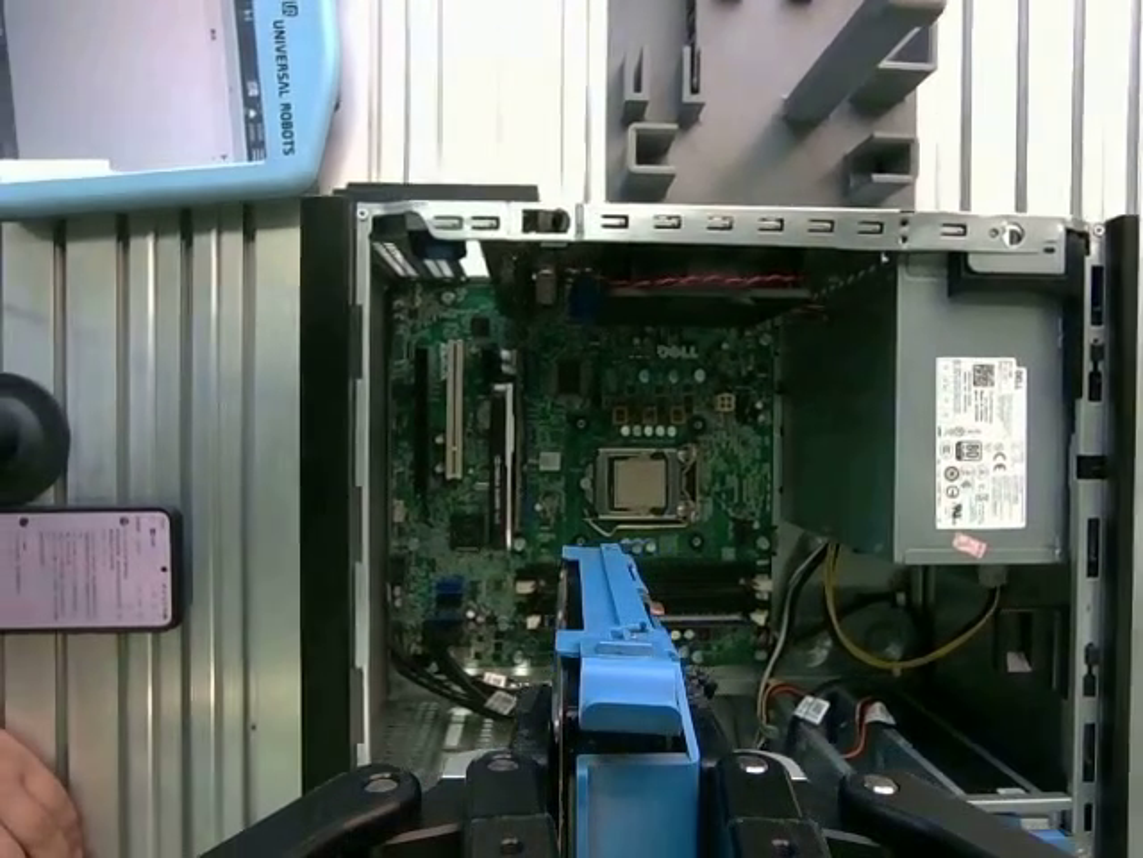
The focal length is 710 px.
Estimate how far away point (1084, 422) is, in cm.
30.9
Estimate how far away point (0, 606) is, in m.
0.437
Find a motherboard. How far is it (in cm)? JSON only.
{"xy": [549, 428], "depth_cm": 44.8}
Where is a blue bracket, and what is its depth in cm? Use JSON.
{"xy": [636, 799], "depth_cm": 11.7}
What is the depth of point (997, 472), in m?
0.317
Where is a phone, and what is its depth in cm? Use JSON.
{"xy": [81, 571], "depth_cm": 43.8}
